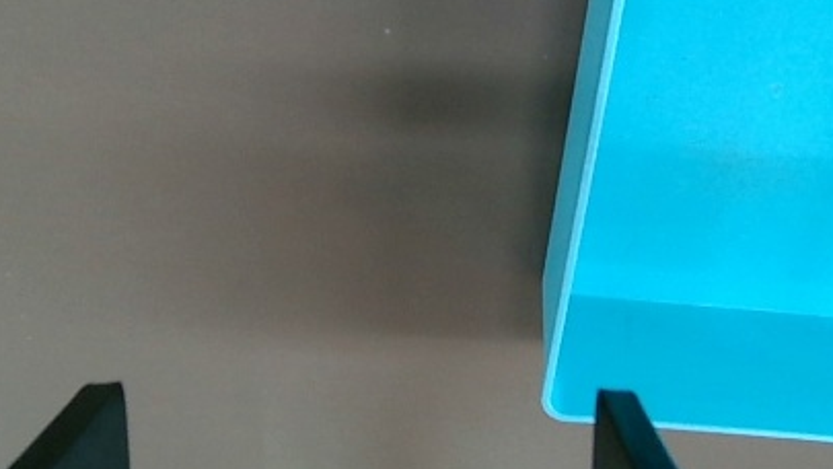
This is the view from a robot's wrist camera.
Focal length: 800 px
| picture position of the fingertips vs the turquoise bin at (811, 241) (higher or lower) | lower |
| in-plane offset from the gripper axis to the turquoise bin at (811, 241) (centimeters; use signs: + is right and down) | (25.0, 5.0) |
